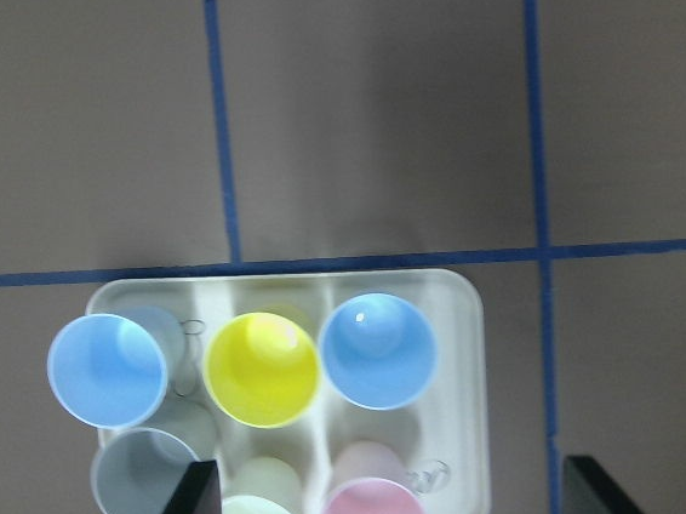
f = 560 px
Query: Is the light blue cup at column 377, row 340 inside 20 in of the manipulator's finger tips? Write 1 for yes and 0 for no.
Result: 1
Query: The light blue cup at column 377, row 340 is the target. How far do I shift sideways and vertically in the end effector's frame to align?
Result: right by 0.4 in, then down by 1.1 in
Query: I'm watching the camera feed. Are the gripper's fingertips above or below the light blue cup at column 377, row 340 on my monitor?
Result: below
